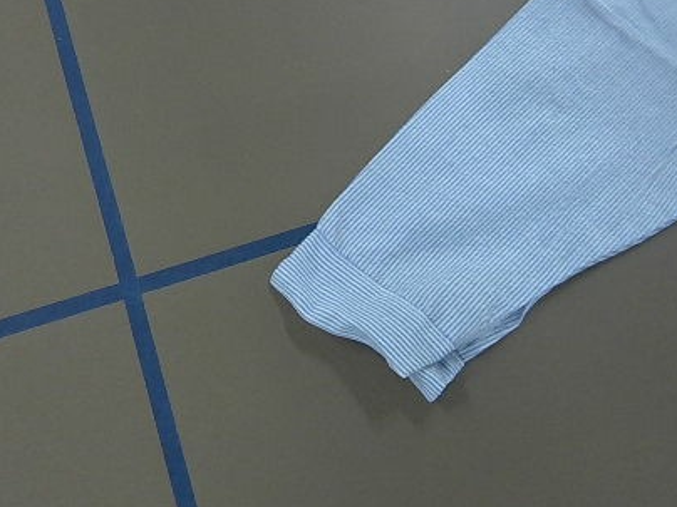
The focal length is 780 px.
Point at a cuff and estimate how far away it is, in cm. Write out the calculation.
Location: (335, 297)
Edges: (290, 257), (447, 382)
Apparent size = sqrt((447 - 290)^2 + (382 - 257)^2) = 201 px
Real size: about 11.3 cm
Distance from the camera = focal length * real size / apparent size = 780 * 11.3 / 201 = 43.9 cm
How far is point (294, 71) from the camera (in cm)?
49.1
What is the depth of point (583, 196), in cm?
48.1
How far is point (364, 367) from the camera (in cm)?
44.0
